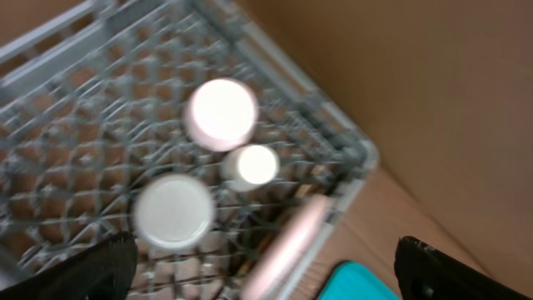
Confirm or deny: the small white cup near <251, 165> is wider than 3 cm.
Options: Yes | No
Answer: Yes
